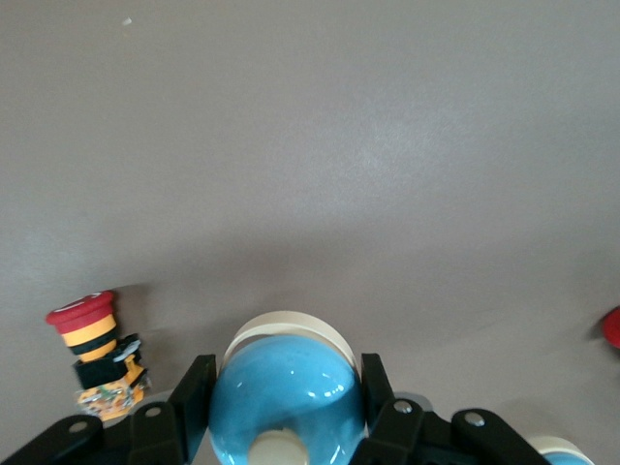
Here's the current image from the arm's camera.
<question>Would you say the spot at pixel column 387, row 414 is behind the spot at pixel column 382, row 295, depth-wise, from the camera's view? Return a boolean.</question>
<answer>False</answer>
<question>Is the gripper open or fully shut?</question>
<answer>Open, not fully shut</answer>
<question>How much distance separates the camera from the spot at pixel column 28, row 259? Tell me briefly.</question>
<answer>It's roughly 10 inches from the lens.</answer>
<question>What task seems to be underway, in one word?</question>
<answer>Grasping</answer>
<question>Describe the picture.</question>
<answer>A black gripper is around a glossy blue dome with a cream rim and knob on a plain grey surface, with a red, yellow and black item to the left and parts of other objects at the right edge.</answer>
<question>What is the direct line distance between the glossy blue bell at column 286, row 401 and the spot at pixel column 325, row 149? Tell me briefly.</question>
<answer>Approximately 7 inches.</answer>
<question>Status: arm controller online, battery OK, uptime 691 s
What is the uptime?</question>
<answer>691 s</answer>
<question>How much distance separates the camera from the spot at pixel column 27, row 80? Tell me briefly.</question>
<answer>10 inches or so.</answer>
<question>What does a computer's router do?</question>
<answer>Forwards data between networks</answer>
